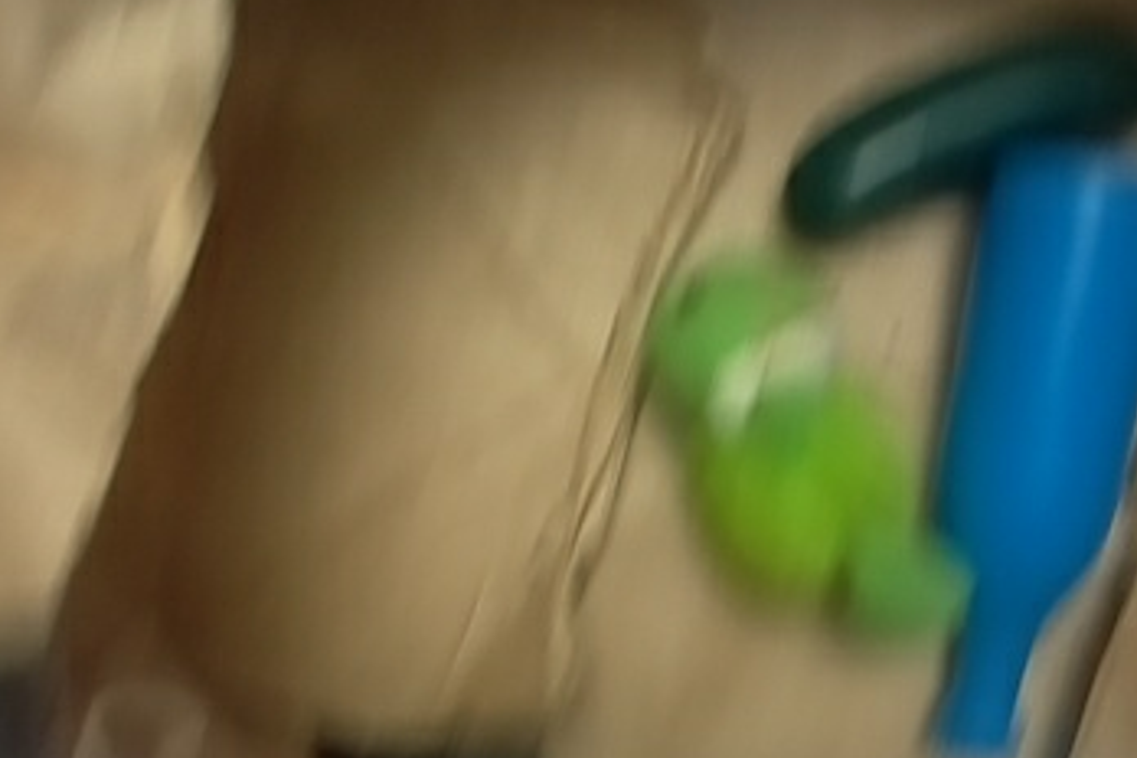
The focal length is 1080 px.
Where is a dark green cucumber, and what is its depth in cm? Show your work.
Pixel: (962, 125)
Endpoints: (938, 66), (986, 184)
Size in pixels = sqrt((986 - 938)^2 + (184 - 66)^2) = 127 px
Actual size: about 2.3 cm
Distance from the camera = focal length * actual size / size in pixels = 1080 * 2.3 / 127 = 19.6 cm
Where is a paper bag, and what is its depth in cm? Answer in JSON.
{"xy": [390, 370], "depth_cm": 21.5}
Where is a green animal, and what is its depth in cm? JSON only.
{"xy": [798, 452], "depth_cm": 18.1}
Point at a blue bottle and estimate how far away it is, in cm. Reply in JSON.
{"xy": [1043, 416], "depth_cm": 18.4}
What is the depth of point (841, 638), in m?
0.214
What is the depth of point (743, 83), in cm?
20.9
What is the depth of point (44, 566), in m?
0.107
